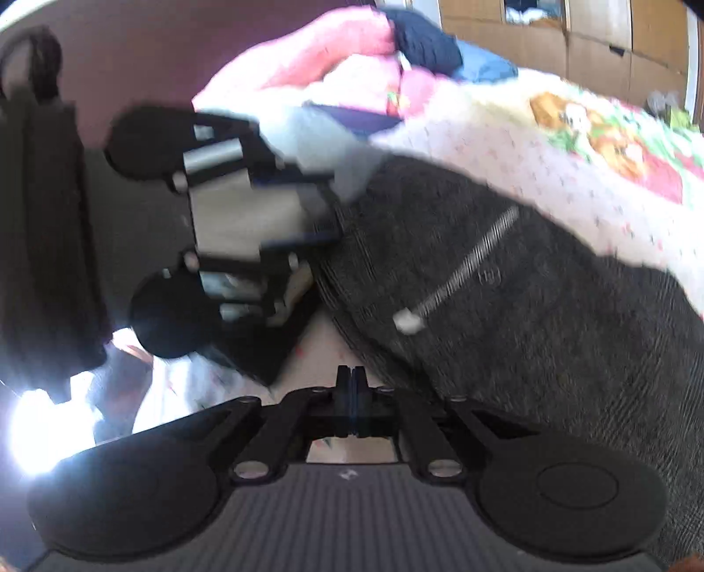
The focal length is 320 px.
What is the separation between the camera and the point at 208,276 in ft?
0.471

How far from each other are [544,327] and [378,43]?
82.3 cm

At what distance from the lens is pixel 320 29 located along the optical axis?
53.3cm

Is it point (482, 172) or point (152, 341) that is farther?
point (482, 172)

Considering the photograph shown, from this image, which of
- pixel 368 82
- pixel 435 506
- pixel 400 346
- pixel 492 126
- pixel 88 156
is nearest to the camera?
pixel 435 506

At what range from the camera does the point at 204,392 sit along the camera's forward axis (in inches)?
8.29

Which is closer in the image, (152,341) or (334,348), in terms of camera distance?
(152,341)

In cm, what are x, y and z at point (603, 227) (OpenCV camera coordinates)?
(23.0, -6.1, 22.4)

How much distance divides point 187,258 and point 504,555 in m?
0.151

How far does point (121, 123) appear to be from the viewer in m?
0.105

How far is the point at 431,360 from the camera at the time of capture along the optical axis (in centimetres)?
17.2

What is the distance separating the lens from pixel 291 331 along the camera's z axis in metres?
0.209

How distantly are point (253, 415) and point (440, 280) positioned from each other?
0.496 ft

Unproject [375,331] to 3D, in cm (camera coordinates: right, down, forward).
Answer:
(1.6, 2.1, 18.7)

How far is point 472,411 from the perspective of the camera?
7.6 centimetres

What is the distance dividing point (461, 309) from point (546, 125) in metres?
0.514

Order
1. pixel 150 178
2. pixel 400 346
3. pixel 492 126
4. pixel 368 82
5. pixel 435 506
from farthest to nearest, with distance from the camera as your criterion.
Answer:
pixel 368 82 > pixel 492 126 > pixel 400 346 > pixel 150 178 > pixel 435 506

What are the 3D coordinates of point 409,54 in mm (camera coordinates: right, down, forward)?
(159, -620, 666)

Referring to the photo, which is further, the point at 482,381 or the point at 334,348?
the point at 334,348

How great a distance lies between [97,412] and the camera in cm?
21.2

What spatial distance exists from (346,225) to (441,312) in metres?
0.088

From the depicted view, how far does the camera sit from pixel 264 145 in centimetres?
16.2

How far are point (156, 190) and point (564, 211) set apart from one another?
318 mm
